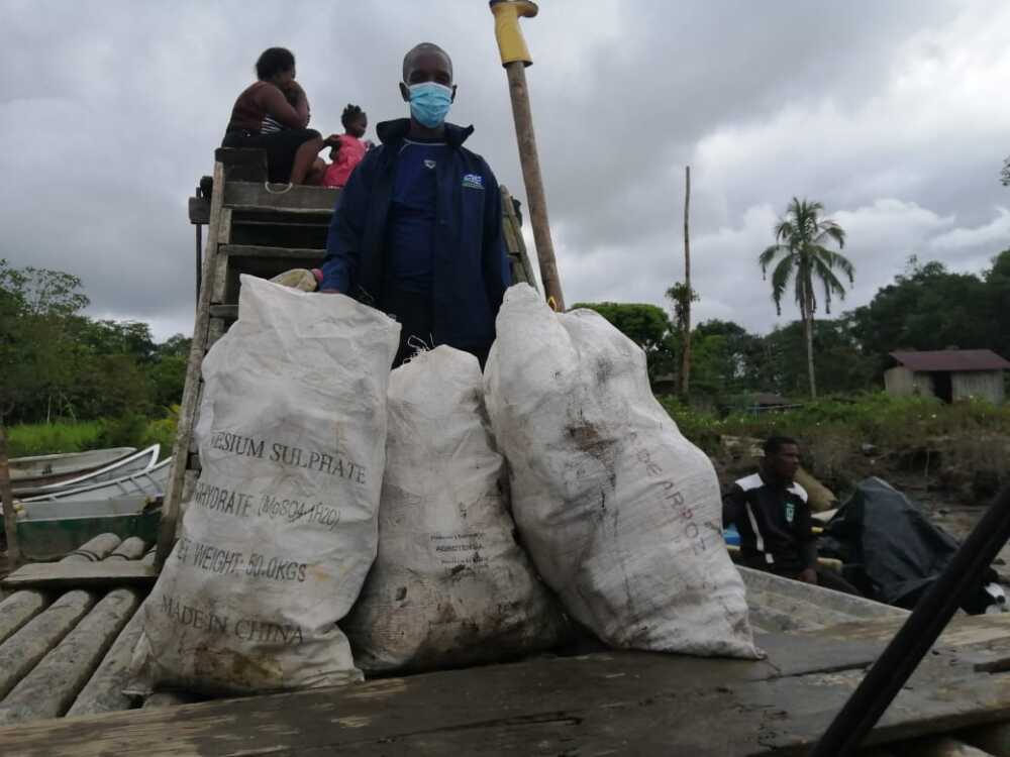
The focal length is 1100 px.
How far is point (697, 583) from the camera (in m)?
2.487
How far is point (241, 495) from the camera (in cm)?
244.8
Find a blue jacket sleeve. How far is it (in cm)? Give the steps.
Location: (494, 244)
Endpoints: (486, 164), (496, 313)
Size in the image = sqrt((496 - 486)^2 + (313 - 164)^2) = 149 px
Actual size ≈ 47.7 cm
Depth = focal length * actual size / size in the image = 1100 * 47.7 / 149 = 352.1 cm
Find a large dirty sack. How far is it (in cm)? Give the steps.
Location: (275, 500)
Endpoints: (229, 690), (326, 297)
Size in the image = sqrt((326 - 229)^2 + (690 - 297)^2) = 405 px
Actual size ≈ 91.4 cm
Depth = focal length * actual size / size in the image = 1100 * 91.4 / 405 = 248.2 cm
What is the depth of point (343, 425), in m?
2.535
